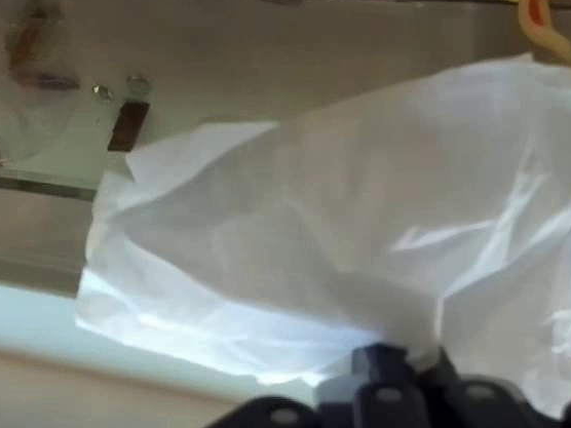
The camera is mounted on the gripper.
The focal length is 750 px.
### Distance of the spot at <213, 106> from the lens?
It's about 62.9 centimeters away.

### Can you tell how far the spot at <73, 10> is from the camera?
57.9 centimeters or so.

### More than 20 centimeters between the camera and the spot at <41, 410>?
yes

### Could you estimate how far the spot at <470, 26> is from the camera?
Close to 53.4 centimeters.

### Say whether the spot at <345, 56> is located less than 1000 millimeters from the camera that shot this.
yes

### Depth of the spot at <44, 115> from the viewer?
Around 60.4 centimeters.

